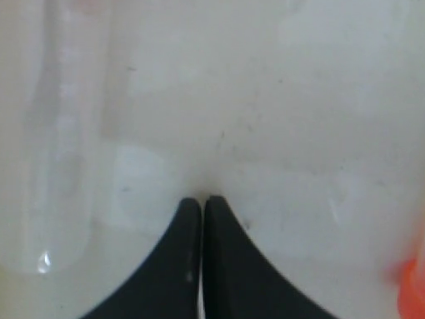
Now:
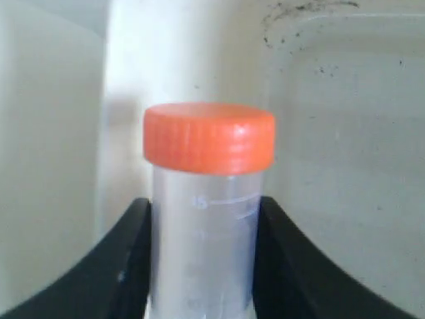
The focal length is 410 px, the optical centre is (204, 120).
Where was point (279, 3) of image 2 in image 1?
out of view
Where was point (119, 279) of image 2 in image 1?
on the gripper
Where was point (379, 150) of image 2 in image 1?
[268, 136]
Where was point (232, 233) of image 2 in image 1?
moved
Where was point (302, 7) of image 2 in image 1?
out of view
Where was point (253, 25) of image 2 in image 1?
out of view
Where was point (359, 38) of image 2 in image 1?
out of view
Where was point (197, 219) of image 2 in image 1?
moved
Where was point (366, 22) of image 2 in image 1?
out of view
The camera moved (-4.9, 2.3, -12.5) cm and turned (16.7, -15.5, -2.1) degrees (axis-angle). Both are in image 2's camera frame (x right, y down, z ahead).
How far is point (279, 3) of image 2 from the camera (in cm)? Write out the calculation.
Same point in image 1: out of view, so can't triangulate
Depth by eye ≈ 22.8 cm
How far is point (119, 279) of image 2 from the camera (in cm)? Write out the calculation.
Same point in image 1: it moves with the camera, so can't triangulate
Depth by eye ≈ 7.0 cm
